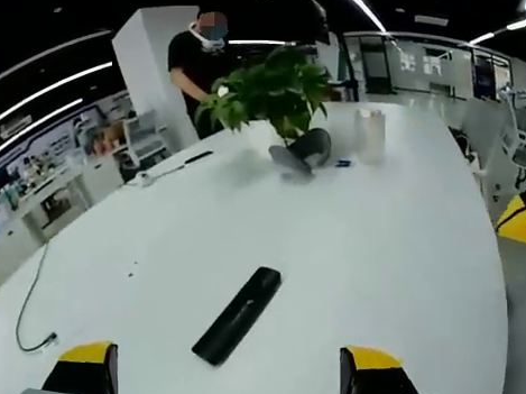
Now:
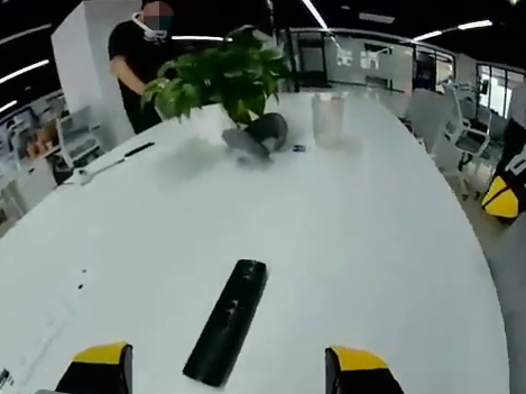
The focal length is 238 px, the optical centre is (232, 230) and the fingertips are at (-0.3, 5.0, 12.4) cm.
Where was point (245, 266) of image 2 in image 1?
[263, 273]
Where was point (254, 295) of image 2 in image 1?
[265, 297]
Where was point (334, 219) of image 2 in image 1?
[358, 236]
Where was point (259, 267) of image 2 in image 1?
[275, 275]
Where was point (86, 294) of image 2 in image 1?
[134, 282]
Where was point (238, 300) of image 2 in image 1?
[251, 300]
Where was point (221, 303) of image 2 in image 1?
[235, 302]
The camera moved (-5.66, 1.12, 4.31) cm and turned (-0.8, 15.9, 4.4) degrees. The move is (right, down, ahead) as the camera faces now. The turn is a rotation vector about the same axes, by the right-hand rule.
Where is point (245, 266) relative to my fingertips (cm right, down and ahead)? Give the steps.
Same point in image 1: (263, 273)
Lens distortion: small
Corrected for the turn = (263, 273) rotated by (0.8, -15.9, -4.4) degrees = (200, 270)
Disparity in x = 200 − 245 = -45 px
Pixels from centre = 200 − 232 = -32 px
Depth = (focal length × move right − pixels from centre × move ahead) / disparity = (238 × (-5.66) − (-32) × 4.31) / (-45) = (-1347.08 − (-137.92)) / (-45) = -1209.16 / (-45) = 26.9 cm
Right of the camera = (x − centre x) × depth / focal length = (245 − 232) × 26.9 / 238 = 1.5 cm
Down from the camera = (y − centre y) × depth / focal length = (266 − 230) × 26.9 / 238 = 4.1 cm
From the fingertips = (right, down, depth) − fingertips = (1.5, 4.1, 26.9) − (-0.3, 5.0, 12.4) = (1.8, -0.9, 14.5) cm
Would closing now pinch that exact spot? no
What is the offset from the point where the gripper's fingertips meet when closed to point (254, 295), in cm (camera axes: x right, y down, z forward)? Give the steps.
Same point in image 1: (265, 297)
Lens distortion: small
Corrected for the turn = (265, 297) rotated by (0.8, -15.9, -4.4) degrees = (204, 293)
Disparity in x = 204 − 254 = -50 px
Pixels from centre = 204 − 232 = -28 px
Depth = (focal length × move right − pixels from centre × move ahead) / disparity = (238 × (-5.66) − (-28) × 4.31) / (-50) = (-1347.08 − (-120.68)) / (-50) = -1226.4 / (-50) = 24.5 cm
Right of the camera ≈ 2.3 cm
Down from the camera ≈ 6.9 cm
From the fingertips = (right, down, depth) − fingertips = (2.3, 6.9, 24.5) − (-0.3, 5.0, 12.4) = (2.6, 1.9, 12.1) cm
Would closing now pinch that exact spot? no
